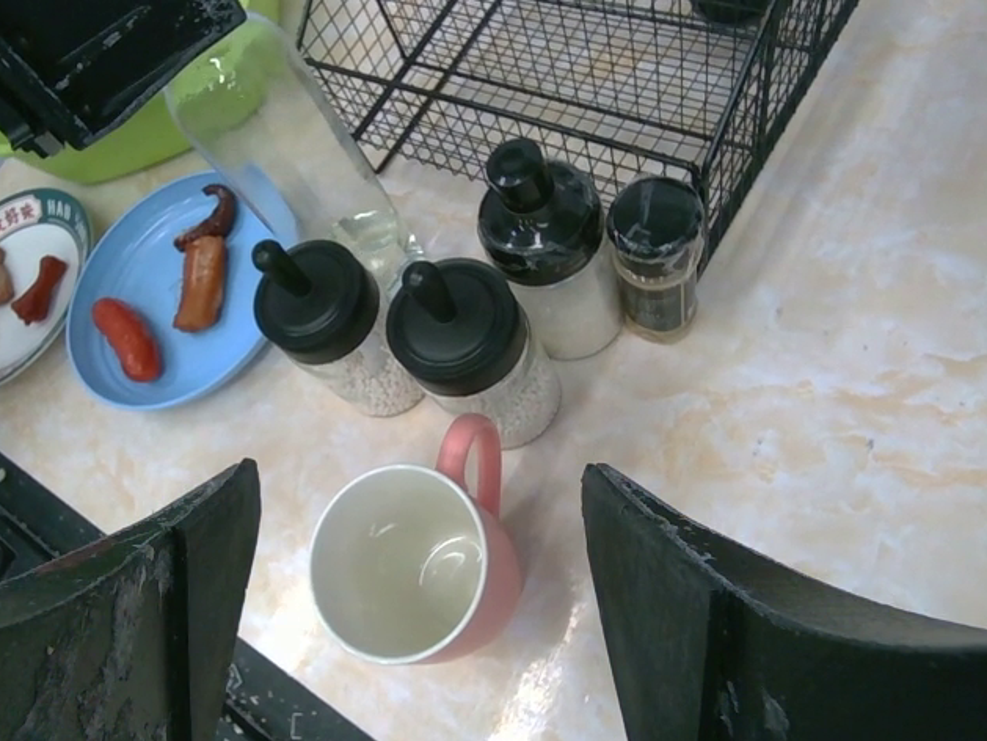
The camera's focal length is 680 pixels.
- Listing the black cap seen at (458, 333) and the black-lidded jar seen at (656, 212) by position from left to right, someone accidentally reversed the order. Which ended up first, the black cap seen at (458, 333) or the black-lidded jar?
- The black-lidded jar
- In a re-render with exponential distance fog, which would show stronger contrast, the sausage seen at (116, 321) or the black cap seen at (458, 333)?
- The black cap
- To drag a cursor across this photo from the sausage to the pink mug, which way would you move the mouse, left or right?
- Right
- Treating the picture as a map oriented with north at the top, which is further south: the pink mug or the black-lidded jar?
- The pink mug
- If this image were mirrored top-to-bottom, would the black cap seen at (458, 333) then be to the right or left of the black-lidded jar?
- Left
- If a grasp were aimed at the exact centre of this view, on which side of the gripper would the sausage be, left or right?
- Left
